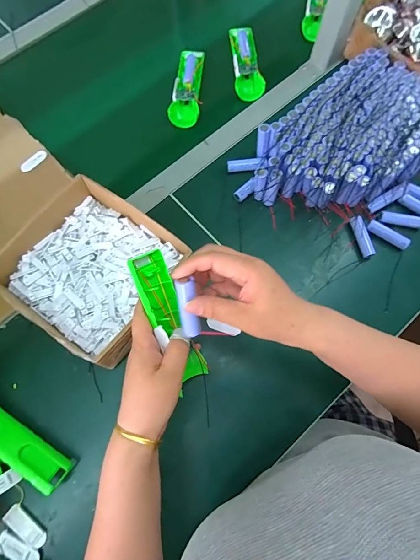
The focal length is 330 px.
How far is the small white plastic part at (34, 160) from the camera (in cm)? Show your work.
Endpoints: (21, 171), (46, 151)
True span ≈ 5.5 cm
Span in pixels = √((46 - 21)² + (171 - 151)²) = 32 px
Depth = focal length × true span / span in pixels = 330 × 5.5 / 32 = 56.7 cm
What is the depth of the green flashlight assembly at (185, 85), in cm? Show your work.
Endpoints: (188, 50), (182, 129)
True span ≈ 14.1 cm
Span in pixels = √((188 - 182)² + (129 - 50)²) = 79 px
Depth = focal length × true span / span in pixels = 330 × 14.1 / 79 = 58.9 cm
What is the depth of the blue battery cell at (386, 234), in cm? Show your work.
Endpoints: (368, 223), (408, 246)
True span ≈ 7.2 cm
Span in pixels = √((408 - 368)² + (246 - 223)²) = 46 px
Depth = focal length × true span / span in pixels = 330 × 7.2 / 46 = 51.7 cm
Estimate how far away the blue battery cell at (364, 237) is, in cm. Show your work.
Endpoints: (353, 217), (369, 258)
True span ≈ 6.7 cm
Span in pixels = √((369 - 353)² + (258 - 217)²) = 44 px
Depth = focal length × true span / span in pixels = 330 × 6.7 / 44 = 50.2 cm
